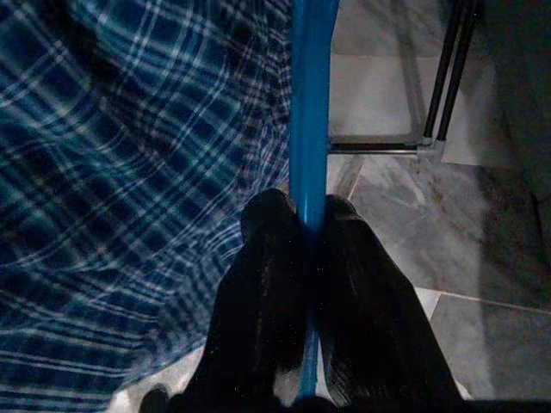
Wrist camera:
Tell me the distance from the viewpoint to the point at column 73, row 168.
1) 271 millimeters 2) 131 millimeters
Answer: 2)
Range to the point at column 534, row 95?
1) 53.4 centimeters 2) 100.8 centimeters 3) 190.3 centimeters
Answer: 1)
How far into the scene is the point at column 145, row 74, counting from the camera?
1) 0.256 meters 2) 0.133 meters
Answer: 2)
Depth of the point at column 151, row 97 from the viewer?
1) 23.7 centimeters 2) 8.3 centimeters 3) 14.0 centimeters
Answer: 3)
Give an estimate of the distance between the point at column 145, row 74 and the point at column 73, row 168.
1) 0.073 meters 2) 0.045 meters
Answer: 2)
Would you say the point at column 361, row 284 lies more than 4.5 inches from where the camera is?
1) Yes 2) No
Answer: 2)
